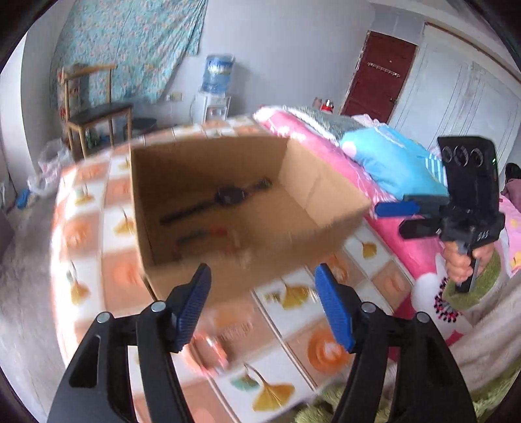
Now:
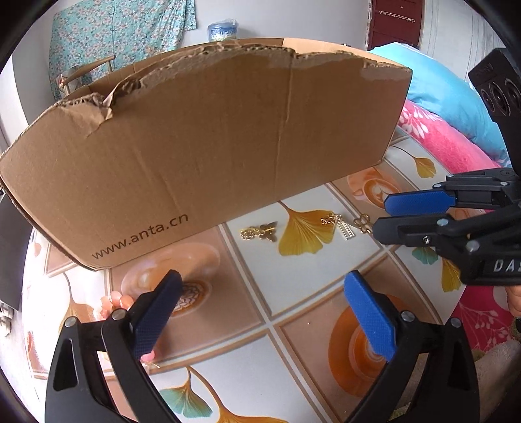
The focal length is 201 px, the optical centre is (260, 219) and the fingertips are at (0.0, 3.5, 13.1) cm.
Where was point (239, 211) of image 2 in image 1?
[259, 282]
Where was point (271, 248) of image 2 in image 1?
[278, 305]
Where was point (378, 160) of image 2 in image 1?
[337, 247]
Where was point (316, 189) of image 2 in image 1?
[299, 269]
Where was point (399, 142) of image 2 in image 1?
[355, 230]
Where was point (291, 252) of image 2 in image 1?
[288, 307]
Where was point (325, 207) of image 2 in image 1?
[303, 282]
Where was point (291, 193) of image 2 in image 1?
[286, 272]
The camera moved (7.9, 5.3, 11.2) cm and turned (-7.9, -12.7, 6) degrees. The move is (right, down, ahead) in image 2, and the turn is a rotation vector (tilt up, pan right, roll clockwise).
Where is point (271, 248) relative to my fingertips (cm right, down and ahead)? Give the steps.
In image 1: (278, 305)
Lens distortion: too large to triangulate
Depth by eye ≈ 12.6 cm
Right of the camera = (x − centre x) × depth ÷ focal length = (271 − 260) × 12.6 ÷ 201 = 0.7 cm
Down from the camera = (y − centre y) × depth ÷ focal length = (248 − 219) × 12.6 ÷ 201 = 1.8 cm
Offset = (right, down, depth) − fingertips = (0.7, 1.8, 12.6) − (0.0, 3.5, 13.1) = (0.7, -1.7, -0.5) cm
Between the fingers? maybe
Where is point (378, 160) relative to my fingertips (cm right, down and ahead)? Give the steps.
In image 1: (337, 247)
Lens distortion: too large to triangulate
Depth by eye ≈ 17.3 cm
Right of the camera ≈ 12.0 cm
Down from the camera ≈ -6.0 cm
Offset = (right, down, depth) − fingertips = (12.0, -6.0, 17.3) − (0.0, 3.5, 13.1) = (12.0, -9.5, 4.2) cm
Between the fingers? no
